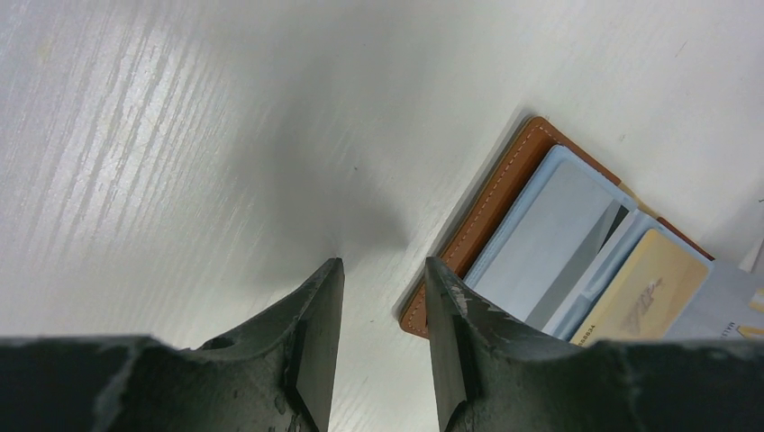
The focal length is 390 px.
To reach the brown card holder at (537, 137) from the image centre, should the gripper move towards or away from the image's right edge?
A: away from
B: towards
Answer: B
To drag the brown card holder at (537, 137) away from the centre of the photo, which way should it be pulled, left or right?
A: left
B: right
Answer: B
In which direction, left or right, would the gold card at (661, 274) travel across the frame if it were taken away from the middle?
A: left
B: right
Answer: B
